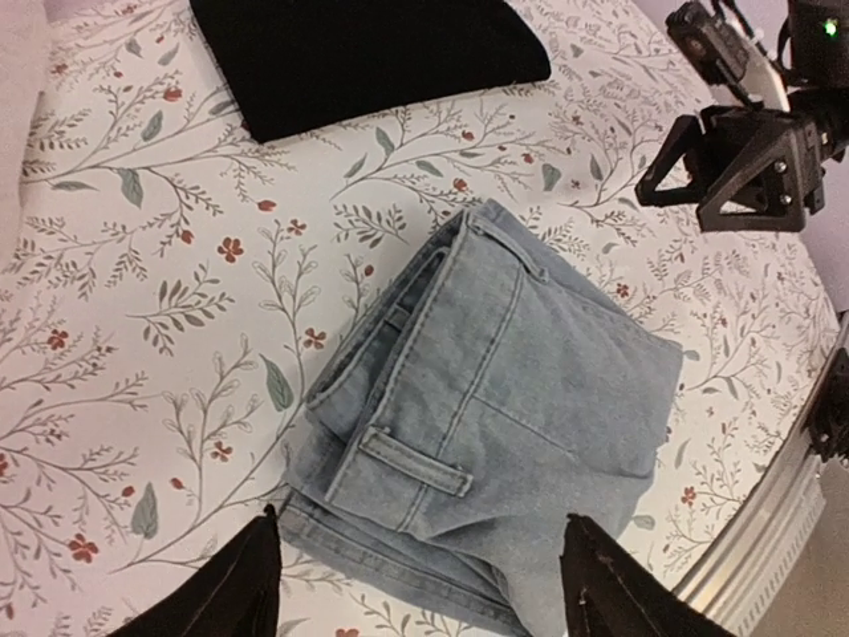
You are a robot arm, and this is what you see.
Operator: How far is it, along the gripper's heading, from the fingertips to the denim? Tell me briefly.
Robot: Something like 124 mm.
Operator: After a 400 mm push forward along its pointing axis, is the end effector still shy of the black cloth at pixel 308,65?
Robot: No.
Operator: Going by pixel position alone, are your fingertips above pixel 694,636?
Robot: Yes.
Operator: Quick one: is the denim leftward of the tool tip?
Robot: No.
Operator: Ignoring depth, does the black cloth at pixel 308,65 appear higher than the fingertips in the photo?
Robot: Yes.
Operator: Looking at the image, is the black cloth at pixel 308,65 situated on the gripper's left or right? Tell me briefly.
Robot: Left.
